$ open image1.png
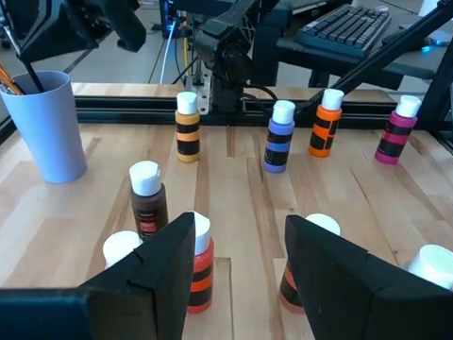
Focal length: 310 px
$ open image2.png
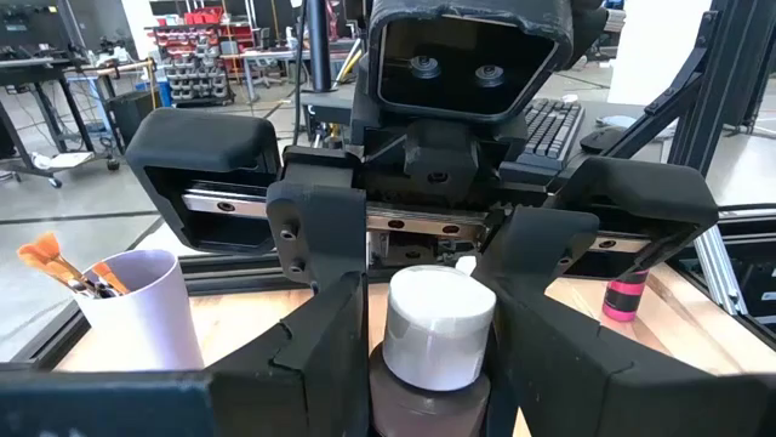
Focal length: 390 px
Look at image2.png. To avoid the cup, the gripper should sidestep right.
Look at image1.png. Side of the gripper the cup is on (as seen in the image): left
